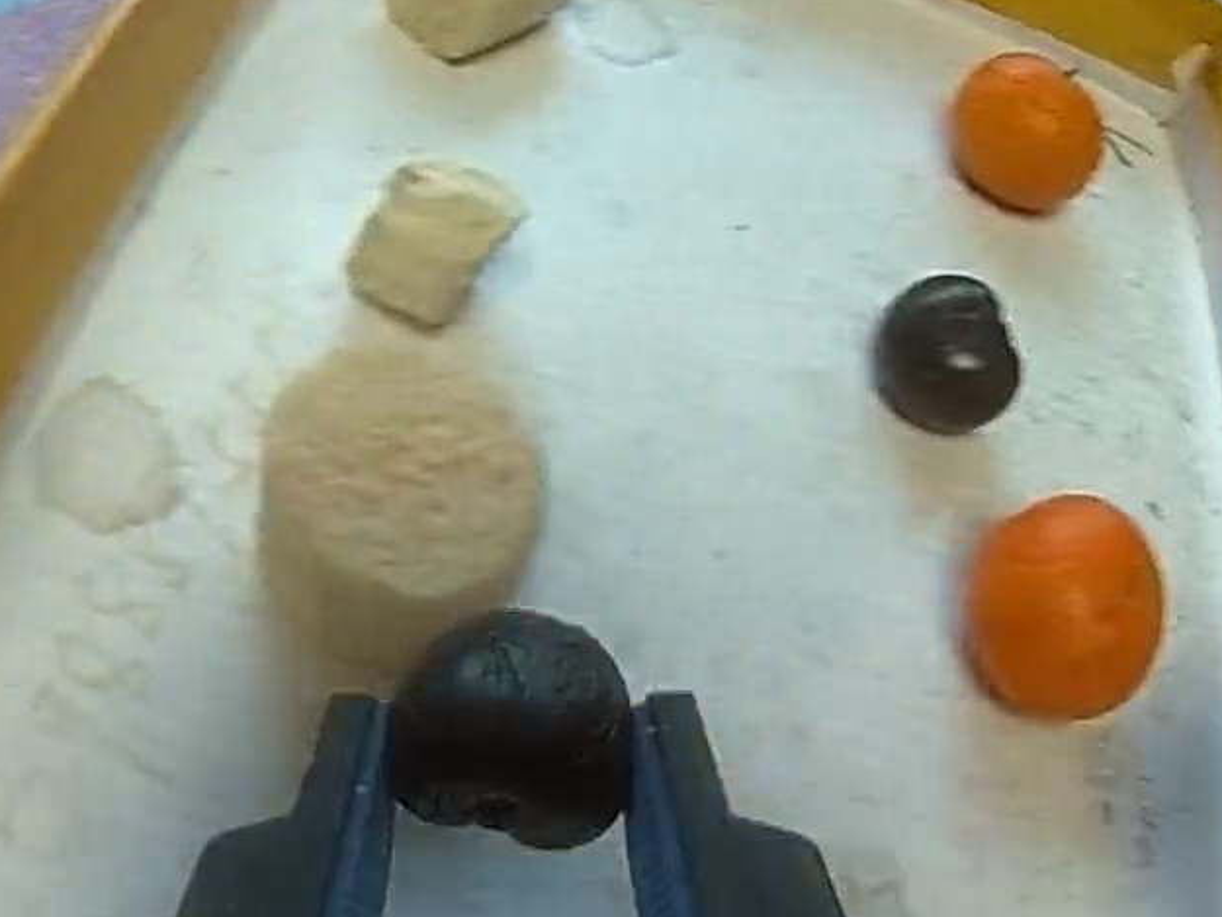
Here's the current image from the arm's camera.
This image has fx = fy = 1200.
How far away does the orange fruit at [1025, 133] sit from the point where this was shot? 9.1 inches
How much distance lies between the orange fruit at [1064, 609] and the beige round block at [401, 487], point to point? 3.9 inches
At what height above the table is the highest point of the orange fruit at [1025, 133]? 1.1 inches
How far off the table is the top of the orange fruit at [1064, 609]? 1.1 inches
